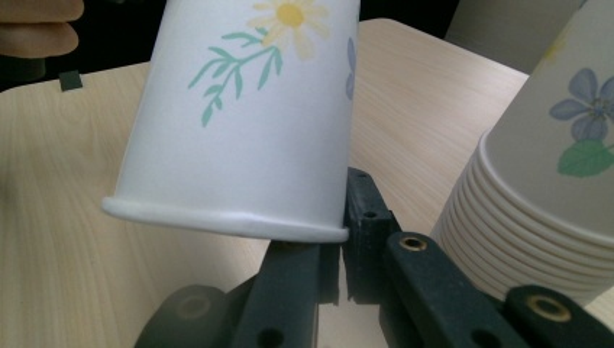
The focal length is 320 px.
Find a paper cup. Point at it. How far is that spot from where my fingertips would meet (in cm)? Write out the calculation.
Where the fingertips would meet: pixel (331, 192), depth ≈ 11.2 cm
Paper cup: pixel (235, 164), depth ≈ 6.6 cm
Ahead = object depth - fingertip depth = 6.6 - 11.2 = -4.6 cm
Right of the fingertips ≈ -2.4 cm
Down from the fingertips ≈ -0.8 cm
Total distance = √(ahead² + right² + down²) = √((-4.6)² + (-2.4)² + (-0.8)²) = 5.2 cm
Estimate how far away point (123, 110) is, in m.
0.33
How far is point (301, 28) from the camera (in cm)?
7.2
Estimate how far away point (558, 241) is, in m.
0.11
